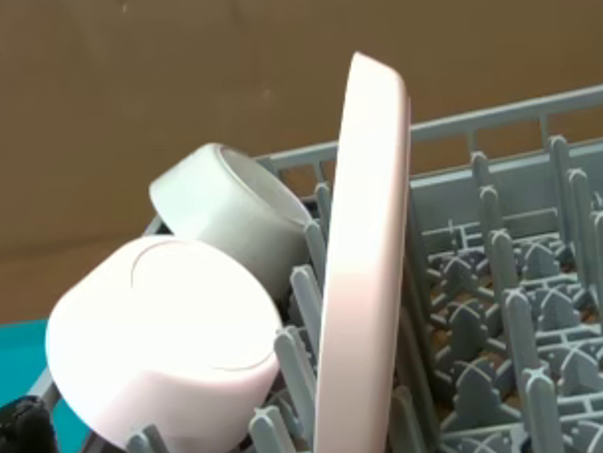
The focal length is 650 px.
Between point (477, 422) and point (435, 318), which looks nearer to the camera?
point (477, 422)

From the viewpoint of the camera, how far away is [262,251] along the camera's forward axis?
1.305ft

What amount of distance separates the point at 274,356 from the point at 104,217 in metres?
0.444

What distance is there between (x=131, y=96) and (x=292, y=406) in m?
0.410

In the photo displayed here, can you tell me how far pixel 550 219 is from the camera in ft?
1.545

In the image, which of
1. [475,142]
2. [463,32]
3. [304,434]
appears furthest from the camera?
[463,32]

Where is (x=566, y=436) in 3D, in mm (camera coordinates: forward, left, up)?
(297, -125, -99)

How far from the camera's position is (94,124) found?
0.666 m

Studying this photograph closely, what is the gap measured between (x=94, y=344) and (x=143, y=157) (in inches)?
15.94

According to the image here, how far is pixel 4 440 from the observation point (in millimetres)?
88

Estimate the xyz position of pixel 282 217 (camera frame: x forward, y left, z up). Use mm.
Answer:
(407, 11, 6)

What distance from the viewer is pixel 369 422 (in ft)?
0.664

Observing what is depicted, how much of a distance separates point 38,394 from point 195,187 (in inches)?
6.00

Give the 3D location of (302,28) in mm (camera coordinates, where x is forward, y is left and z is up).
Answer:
(582, -2, 180)

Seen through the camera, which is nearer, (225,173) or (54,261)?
(225,173)

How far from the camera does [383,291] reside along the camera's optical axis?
0.194 metres

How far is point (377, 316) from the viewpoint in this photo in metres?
0.194

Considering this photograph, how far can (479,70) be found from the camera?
0.571 meters

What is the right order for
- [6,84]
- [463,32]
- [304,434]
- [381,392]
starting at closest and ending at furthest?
[381,392] < [304,434] < [463,32] < [6,84]

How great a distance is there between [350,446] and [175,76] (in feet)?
1.609

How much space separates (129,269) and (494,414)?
0.196 m

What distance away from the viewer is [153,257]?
33.3 centimetres

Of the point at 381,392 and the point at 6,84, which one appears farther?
the point at 6,84
